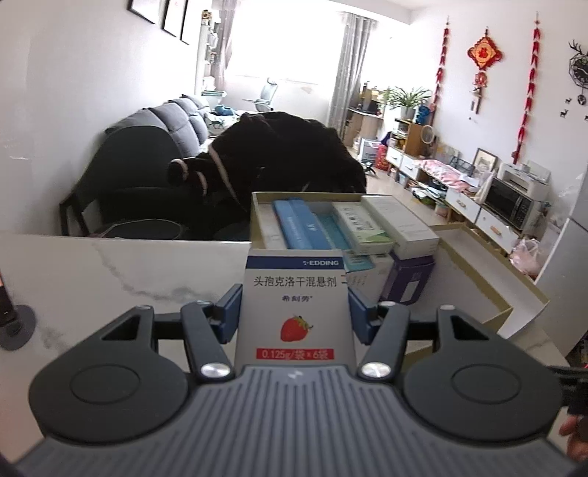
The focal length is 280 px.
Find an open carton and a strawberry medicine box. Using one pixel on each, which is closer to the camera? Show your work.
Open carton: at (257, 205), depth ≈ 34.6 cm
Strawberry medicine box: at (294, 304), depth ≈ 12.1 cm
Depths: 12.1 < 34.6
Closer: strawberry medicine box
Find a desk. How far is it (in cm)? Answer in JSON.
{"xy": [128, 271], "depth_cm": 34.5}
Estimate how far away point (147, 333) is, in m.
0.074
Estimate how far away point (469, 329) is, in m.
0.075
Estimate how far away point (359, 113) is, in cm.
411.0
